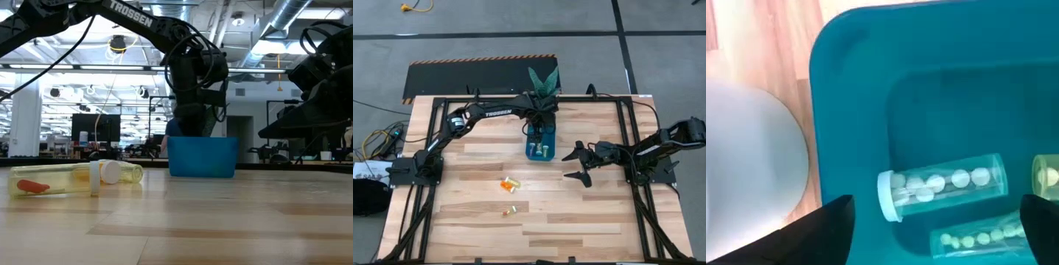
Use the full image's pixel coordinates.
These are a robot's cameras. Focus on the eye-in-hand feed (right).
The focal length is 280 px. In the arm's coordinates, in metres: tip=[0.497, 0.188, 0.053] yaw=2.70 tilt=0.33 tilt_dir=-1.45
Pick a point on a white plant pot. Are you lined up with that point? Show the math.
White plant pot: at (730, 165)
Where the gripper would land: (947, 191)
Offset right in the picture ≈ -0.085 m
Offset up in the picture ≈ 0.016 m
Picture right, in the arm's axes = (cos(yaw), sin(yaw)) = (cos(2.70), sin(2.70)) = (-0.904, 0.427)
Picture up, in the arm's axes = (-sin(yaw), cos(yaw)) = (-0.427, -0.904)
Move = offset right * picture right + offset up * picture up = -0.085 * (-0.904, 0.427) + 0.016 * (-0.427, -0.904) = (0.070, -0.051) m
Goal = tip + move = (0.497, 0.188) + (0.070, -0.051) = (0.567, 0.137) m
Distance to move = sqrt(0.070^2 + (-0.051)^2) = 0.087 m
Lined up (within 0.02 m)? 0.087 >= 0.02, so no
